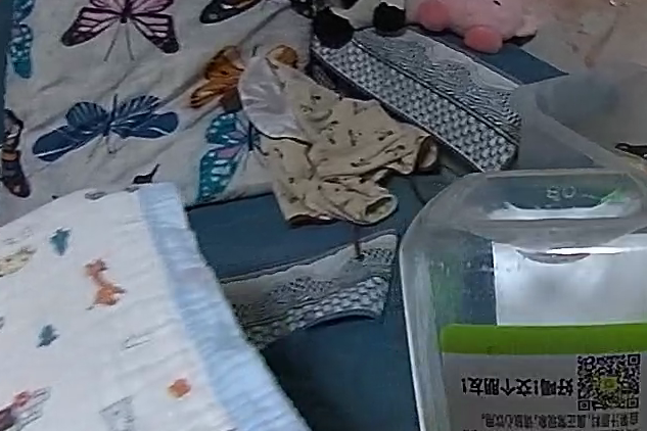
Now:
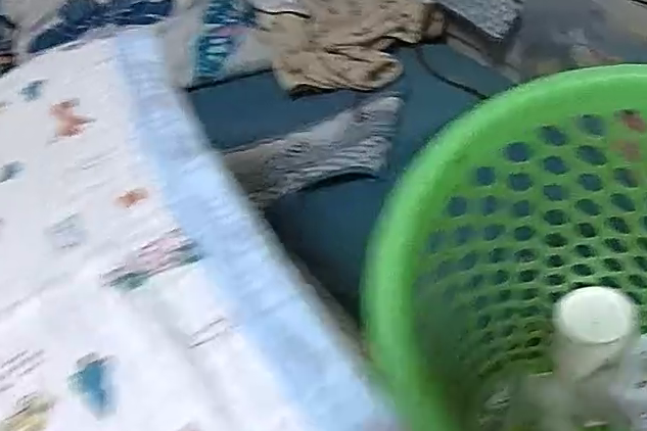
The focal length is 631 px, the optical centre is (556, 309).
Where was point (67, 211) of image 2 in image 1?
[118, 393]
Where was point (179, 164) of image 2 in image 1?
[226, 357]
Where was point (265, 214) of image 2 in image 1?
[270, 350]
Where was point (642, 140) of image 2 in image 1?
hidden
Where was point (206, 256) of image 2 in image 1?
out of view
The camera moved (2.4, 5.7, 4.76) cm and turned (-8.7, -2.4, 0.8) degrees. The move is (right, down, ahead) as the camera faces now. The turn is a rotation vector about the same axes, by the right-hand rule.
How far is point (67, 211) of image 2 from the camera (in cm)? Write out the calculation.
Match in image 1: (118, 393)
Lens distortion: too large to triangulate
Estimated depth ≈ 25.3 cm
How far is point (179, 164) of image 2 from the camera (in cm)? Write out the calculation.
Match in image 1: (226, 357)
Lens distortion: too large to triangulate
Estimated depth ≈ 28.5 cm
